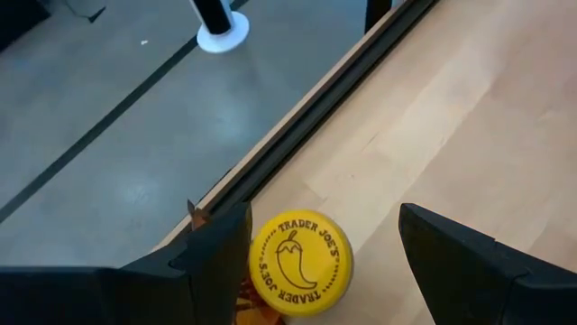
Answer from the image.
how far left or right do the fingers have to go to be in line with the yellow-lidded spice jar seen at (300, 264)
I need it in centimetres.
Left: 0.6 cm.
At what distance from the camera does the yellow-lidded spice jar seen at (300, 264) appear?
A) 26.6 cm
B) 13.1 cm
B) 13.1 cm
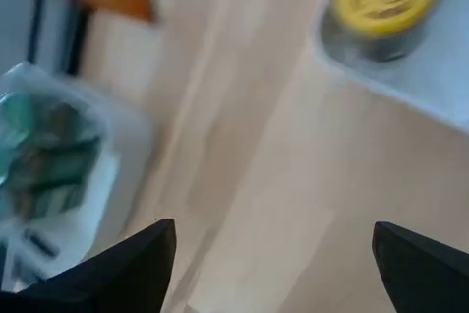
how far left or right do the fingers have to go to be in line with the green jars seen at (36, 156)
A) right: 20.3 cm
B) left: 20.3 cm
B) left: 20.3 cm
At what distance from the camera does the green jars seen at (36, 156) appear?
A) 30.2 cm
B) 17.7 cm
A) 30.2 cm
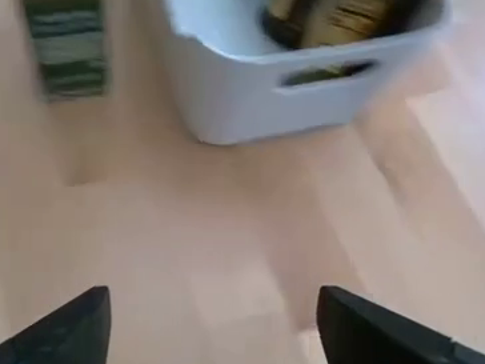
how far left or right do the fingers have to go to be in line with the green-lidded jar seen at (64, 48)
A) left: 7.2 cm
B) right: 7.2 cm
A) left: 7.2 cm
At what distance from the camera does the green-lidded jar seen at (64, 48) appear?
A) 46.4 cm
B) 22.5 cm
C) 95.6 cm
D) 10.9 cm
B) 22.5 cm
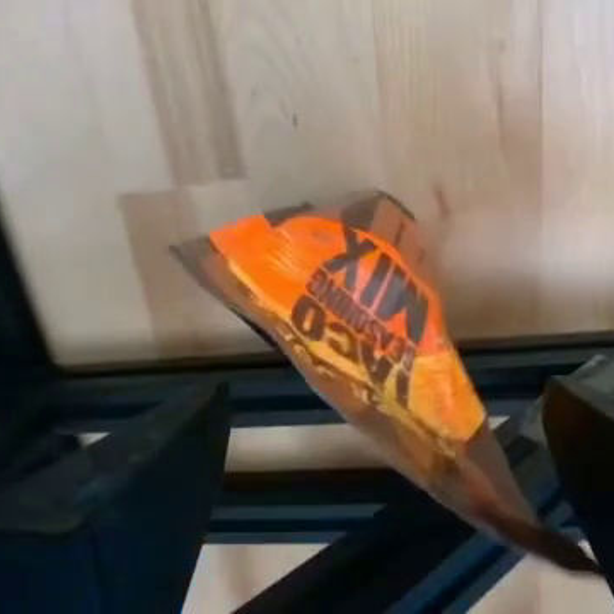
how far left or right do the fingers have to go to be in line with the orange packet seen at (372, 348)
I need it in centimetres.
Left: 0.5 cm.
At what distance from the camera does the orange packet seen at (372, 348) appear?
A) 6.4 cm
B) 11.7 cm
B) 11.7 cm
